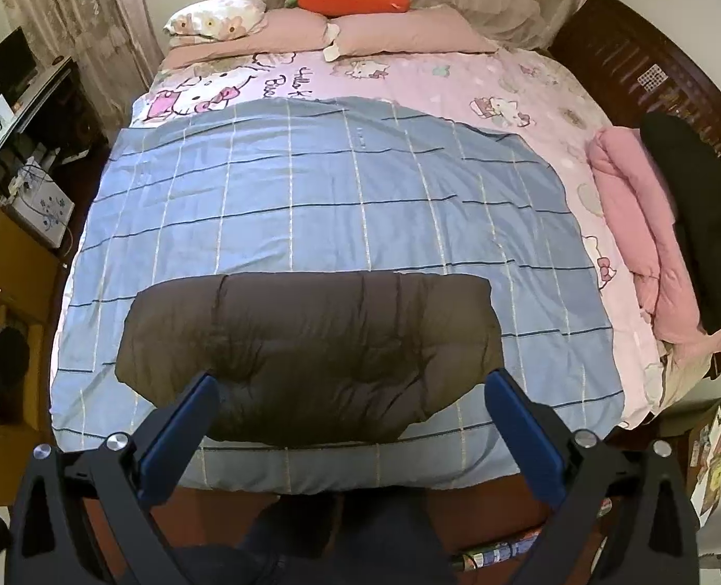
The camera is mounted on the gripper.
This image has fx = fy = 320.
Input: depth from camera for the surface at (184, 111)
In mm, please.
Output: Approx. 771 mm
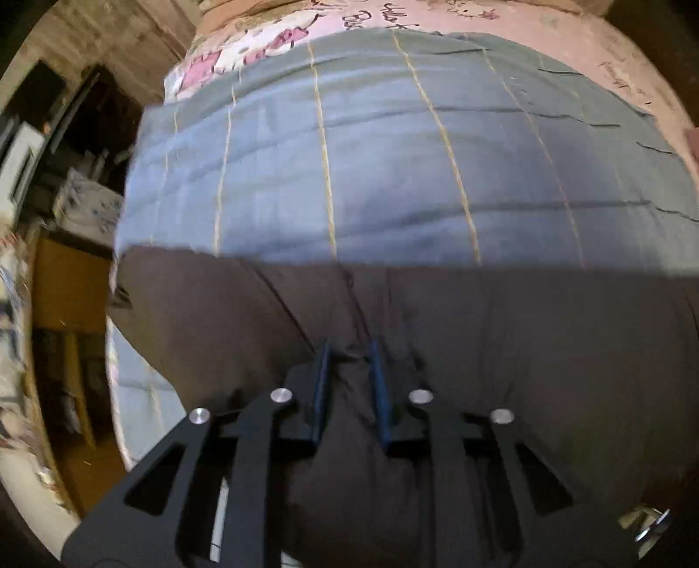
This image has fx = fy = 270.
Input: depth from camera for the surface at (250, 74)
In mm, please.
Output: Approx. 334 mm
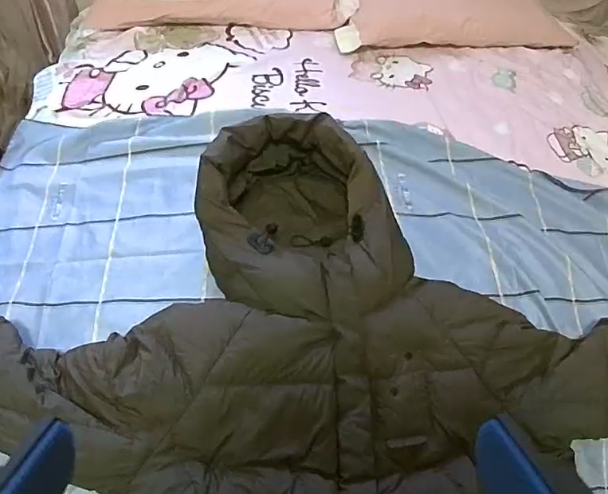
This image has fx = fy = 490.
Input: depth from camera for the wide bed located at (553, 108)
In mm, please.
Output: Approx. 1010 mm
